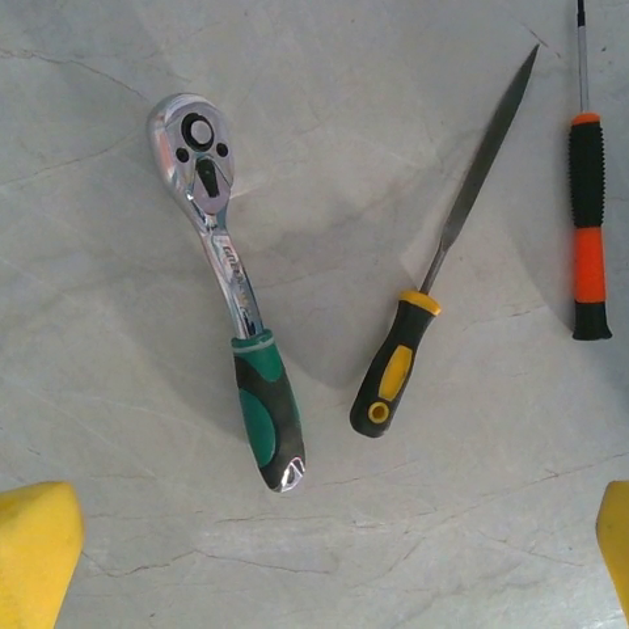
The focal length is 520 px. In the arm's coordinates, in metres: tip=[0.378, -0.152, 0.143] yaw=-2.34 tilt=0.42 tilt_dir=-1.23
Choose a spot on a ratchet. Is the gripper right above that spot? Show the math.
Ratchet: pixel (232, 282)
Spot straight below the gripper: (284, 387)
Offset right in the image ≈ -0.018 m
Offset up in the image ≈ 0.040 m
Image right, in the arm's axes = (cos(yaw), sin(yaw)) = (cos(-2.34), sin(-2.34)) = (-0.696, -0.718)
Image up, in the arm's axes = (-sin(yaw), cos(yaw)) = (0.718, -0.696)
Move = offset right * image right + offset up * image up = -0.018 * (-0.696, -0.718) + 0.040 * (0.718, -0.696) = (0.041, -0.015) m
New position = tip + move = (0.378, -0.152) + (0.041, -0.015) = (0.419, -0.167) m
Length of the move = sqrt(0.041^2 + (-0.015)^2) = 0.044 m
Lined up (within 0.02 m)? 0.044 >= 0.02, so no
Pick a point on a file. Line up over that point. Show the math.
File: pixel (429, 295)
Spot straight below the gripper: (284, 387)
Offset right in the image ≈ 0.064 m
Offset up in the image ≈ 0.033 m
Image right, in the arm's axes = (cos(yaw), sin(yaw)) = (cos(-2.34), sin(-2.34)) = (-0.696, -0.718)
Image up, in the arm's axes = (-sin(yaw), cos(yaw)) = (0.718, -0.696)
Move = offset right * image right + offset up * image up = 0.064 * (-0.696, -0.718) + 0.033 * (0.718, -0.696) = (-0.021, -0.069) m
New position = tip + move = (0.378, -0.152) + (-0.021, -0.069) = (0.357, -0.221) m
Length of the move = sqrt((-0.021)^2 + (-0.069)^2) = 0.072 m
Lined up already (within 0.02 m)? 0.072 >= 0.02, so no
